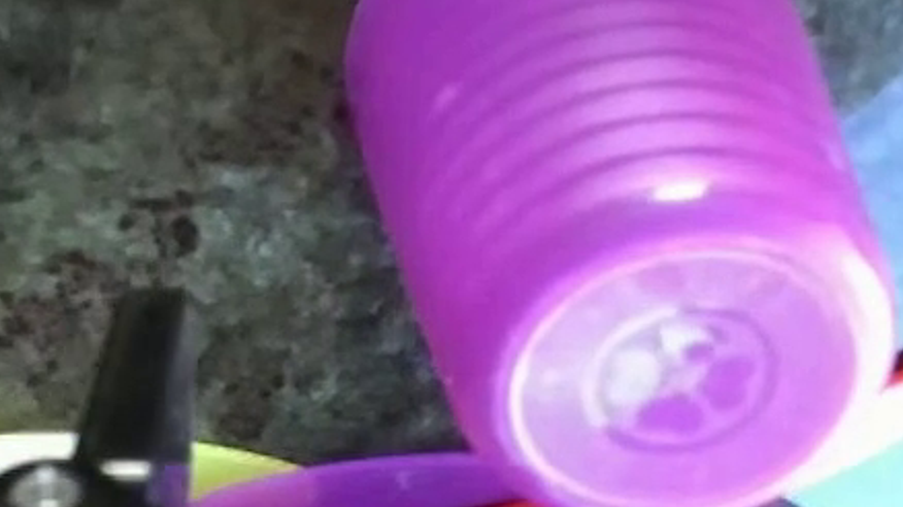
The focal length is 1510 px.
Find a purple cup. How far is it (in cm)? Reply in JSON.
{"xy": [594, 116], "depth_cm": 18.9}
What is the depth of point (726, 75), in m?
0.19
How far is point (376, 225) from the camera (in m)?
0.28
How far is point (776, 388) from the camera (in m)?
0.19
